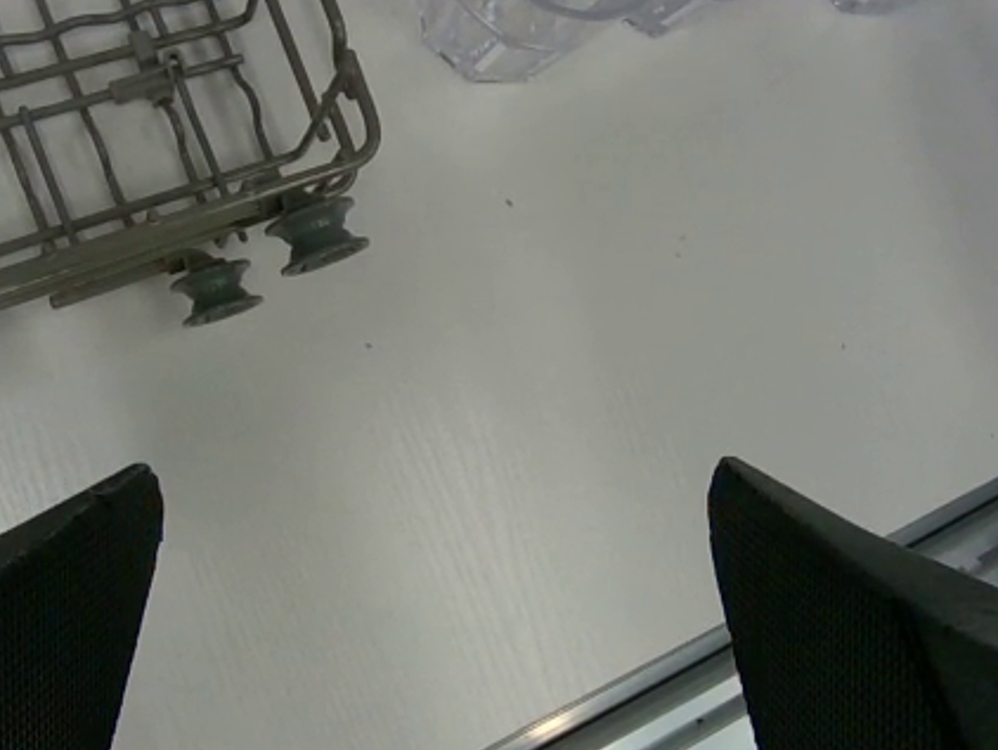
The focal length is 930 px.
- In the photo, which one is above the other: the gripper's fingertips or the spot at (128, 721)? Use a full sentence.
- The gripper's fingertips appear above the spot at (128, 721) in the photo.
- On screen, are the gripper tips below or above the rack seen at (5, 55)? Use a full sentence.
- The gripper tips appear below the rack seen at (5, 55) in the picture.
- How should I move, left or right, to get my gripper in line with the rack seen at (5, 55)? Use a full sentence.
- With the gripper as reference, the rack sits to the left.
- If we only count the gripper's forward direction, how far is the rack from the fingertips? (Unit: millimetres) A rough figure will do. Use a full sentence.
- The gripper's remaining advance to be level with the rack is 216 mm.
